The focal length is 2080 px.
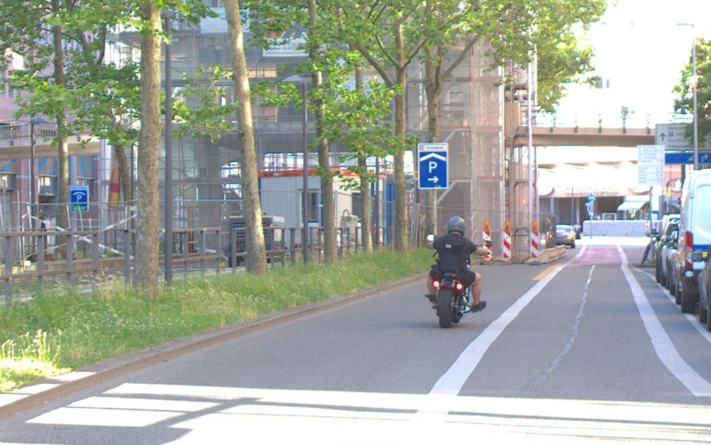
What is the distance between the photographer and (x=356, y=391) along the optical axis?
18.8 metres

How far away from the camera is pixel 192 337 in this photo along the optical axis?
957 inches

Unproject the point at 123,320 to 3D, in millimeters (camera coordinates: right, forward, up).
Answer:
(-2693, 24151, -1135)

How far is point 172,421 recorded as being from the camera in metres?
15.7

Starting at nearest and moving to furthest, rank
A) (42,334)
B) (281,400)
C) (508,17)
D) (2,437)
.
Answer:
(2,437)
(281,400)
(42,334)
(508,17)

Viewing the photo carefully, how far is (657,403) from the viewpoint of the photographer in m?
18.2

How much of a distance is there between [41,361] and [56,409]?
8.74 feet

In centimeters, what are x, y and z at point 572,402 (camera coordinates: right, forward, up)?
(187, 1811, -154)

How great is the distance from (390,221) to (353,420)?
51952mm

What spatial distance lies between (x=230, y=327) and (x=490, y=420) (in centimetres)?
1065

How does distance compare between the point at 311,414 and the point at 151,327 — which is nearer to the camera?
the point at 311,414

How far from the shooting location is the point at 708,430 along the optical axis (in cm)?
1585

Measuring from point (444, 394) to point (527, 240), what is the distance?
195 feet

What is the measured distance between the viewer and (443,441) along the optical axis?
1455 centimetres

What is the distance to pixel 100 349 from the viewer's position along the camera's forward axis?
20.7 metres

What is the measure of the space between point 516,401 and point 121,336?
20.9 ft

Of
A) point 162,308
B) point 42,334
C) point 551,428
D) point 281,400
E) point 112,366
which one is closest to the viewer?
point 551,428

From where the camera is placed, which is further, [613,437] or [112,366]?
[112,366]

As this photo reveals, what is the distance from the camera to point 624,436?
15.3 m

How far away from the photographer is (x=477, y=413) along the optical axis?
1691 cm

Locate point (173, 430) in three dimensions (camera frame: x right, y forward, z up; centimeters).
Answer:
(-130, 1487, -148)

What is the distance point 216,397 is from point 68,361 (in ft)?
6.04

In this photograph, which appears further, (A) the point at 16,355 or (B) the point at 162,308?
(B) the point at 162,308
